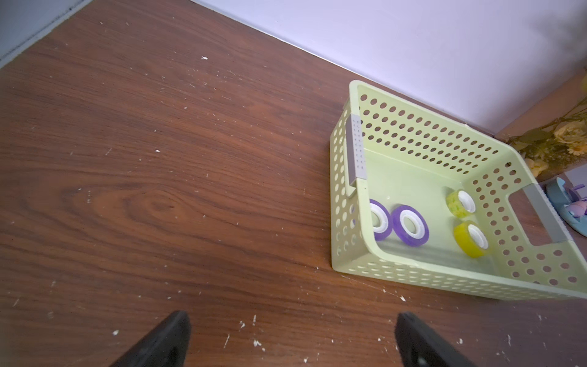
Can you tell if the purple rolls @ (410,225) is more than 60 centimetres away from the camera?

No.

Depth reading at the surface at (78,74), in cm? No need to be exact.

The depth is 24 centimetres.

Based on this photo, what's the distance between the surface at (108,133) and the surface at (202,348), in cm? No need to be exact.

Straight line: 22 centimetres.

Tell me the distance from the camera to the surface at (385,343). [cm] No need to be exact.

It's 21 centimetres away.

